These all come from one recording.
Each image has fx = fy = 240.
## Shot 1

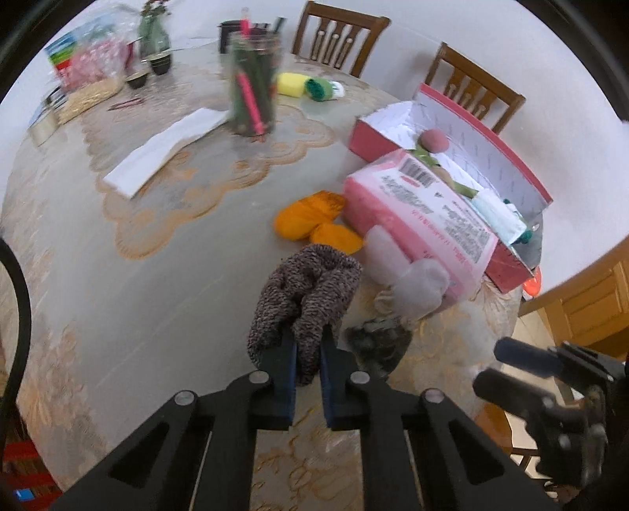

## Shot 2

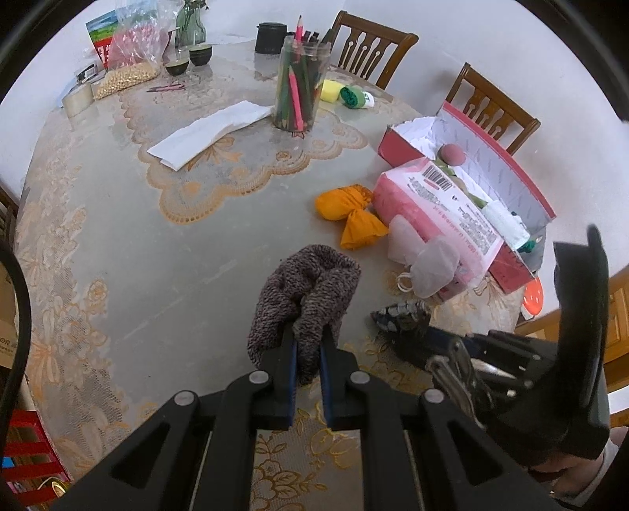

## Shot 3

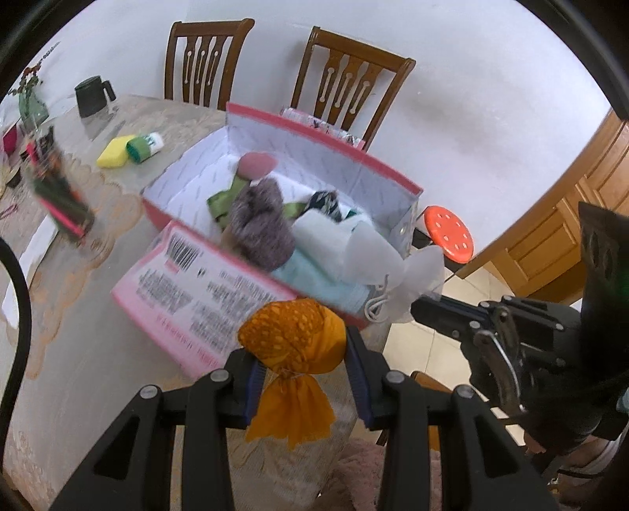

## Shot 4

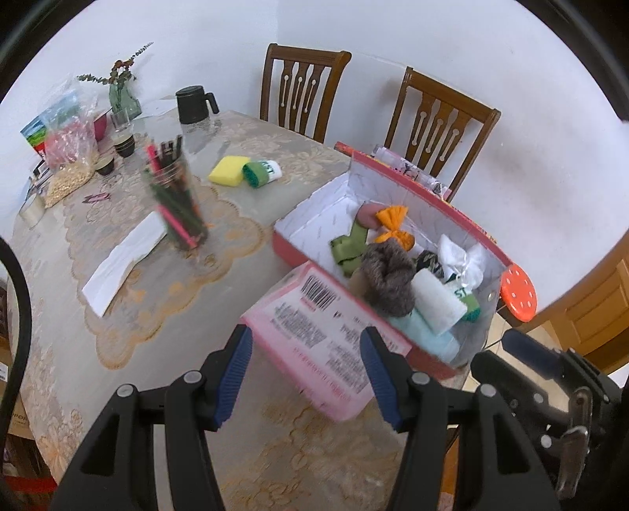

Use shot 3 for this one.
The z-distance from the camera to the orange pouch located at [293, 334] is 90 mm.
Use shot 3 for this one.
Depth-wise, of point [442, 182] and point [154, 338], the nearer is point [154, 338].
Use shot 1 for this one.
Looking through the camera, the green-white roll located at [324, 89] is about 309 mm away.
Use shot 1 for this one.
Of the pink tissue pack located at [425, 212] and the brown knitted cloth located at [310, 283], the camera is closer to the brown knitted cloth.
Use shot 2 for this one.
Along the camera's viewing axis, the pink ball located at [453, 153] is 315 mm out.
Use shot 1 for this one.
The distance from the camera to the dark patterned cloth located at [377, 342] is 153 mm.
